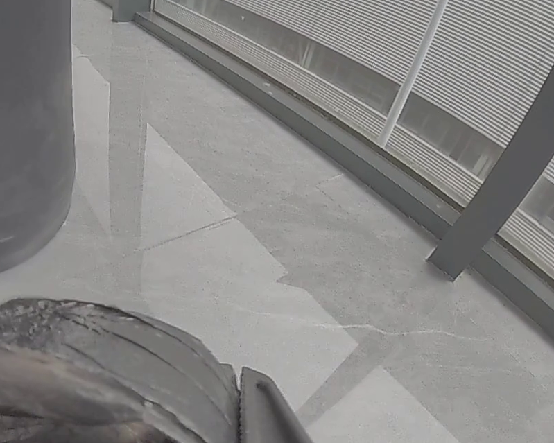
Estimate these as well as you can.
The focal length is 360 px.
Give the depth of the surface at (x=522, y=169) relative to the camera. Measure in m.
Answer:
About 0.502 m
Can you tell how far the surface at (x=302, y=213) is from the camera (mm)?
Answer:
About 667 mm
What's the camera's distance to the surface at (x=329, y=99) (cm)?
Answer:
About 88.2 cm
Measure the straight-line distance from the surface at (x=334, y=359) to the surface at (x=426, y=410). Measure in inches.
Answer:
About 5.6 in
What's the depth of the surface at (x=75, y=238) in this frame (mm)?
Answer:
About 475 mm
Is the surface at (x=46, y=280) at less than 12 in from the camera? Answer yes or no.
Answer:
No
